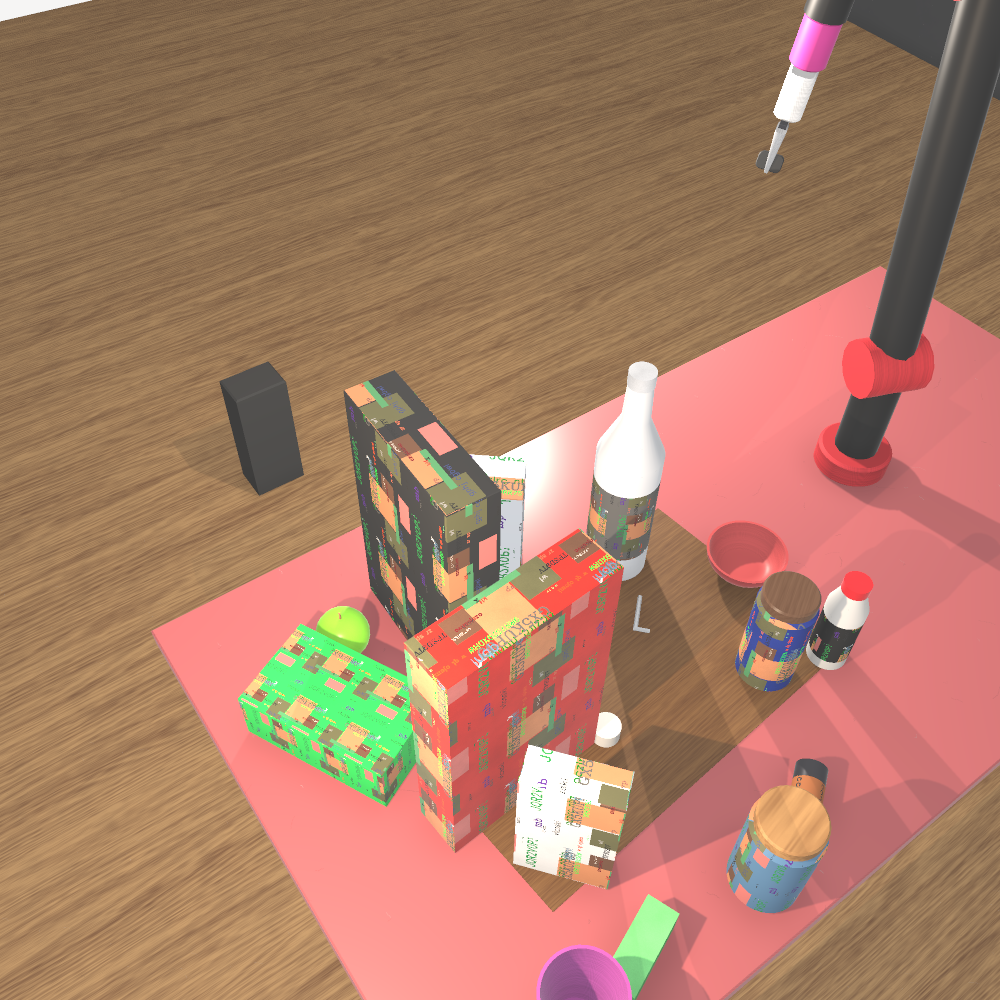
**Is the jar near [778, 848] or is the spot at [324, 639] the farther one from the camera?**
The spot at [324, 639].

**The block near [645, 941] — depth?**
89.5 cm.

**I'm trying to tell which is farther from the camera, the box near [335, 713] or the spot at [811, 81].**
The spot at [811, 81].

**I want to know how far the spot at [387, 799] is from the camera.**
100.8 cm.

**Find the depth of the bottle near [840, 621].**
106.7 cm.

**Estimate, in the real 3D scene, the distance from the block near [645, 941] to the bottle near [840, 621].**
39.4 cm.

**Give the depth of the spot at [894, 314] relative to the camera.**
115.6 cm.

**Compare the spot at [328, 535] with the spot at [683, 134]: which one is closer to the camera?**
The spot at [328, 535].

